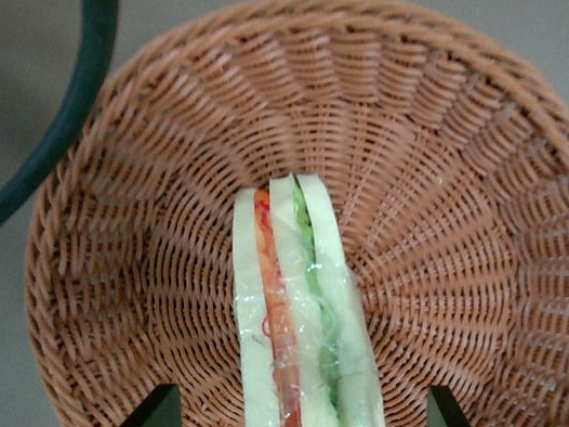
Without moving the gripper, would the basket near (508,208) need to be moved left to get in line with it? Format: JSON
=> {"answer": true}
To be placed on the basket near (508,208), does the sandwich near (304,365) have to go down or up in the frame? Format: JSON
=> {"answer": "up"}
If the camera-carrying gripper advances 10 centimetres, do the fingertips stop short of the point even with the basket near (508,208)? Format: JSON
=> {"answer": false}
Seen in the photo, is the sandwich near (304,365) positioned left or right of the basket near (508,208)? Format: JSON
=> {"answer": "left"}
